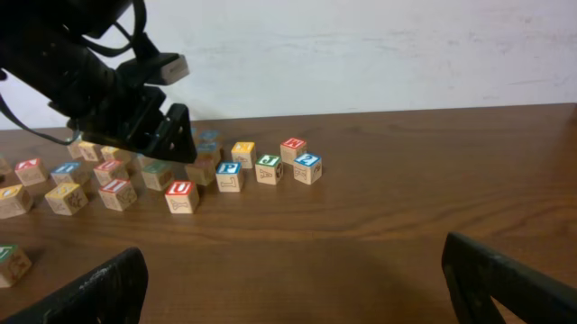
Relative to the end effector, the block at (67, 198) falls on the left.
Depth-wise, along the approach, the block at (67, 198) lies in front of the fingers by 9.7 inches.
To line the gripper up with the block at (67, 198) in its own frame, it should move 11.2 inches left and 5.1 inches down.
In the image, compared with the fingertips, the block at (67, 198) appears higher.
